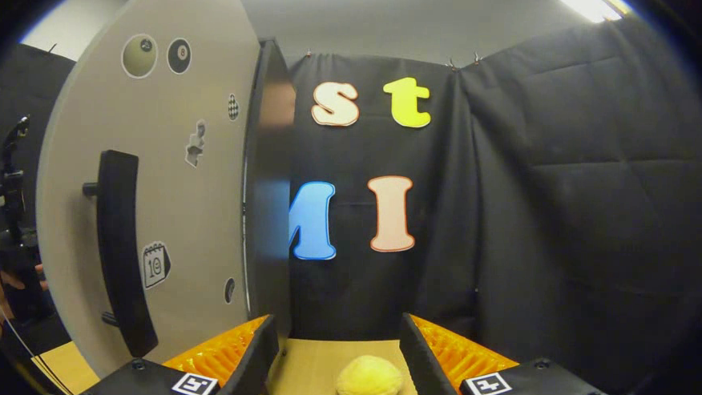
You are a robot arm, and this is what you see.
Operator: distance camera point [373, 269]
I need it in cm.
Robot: 83.3
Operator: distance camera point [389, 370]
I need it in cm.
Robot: 47.2
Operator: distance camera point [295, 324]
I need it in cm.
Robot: 77.4
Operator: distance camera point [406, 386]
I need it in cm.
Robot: 46.1
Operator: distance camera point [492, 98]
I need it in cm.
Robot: 83.2
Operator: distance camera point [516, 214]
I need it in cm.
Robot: 71.8
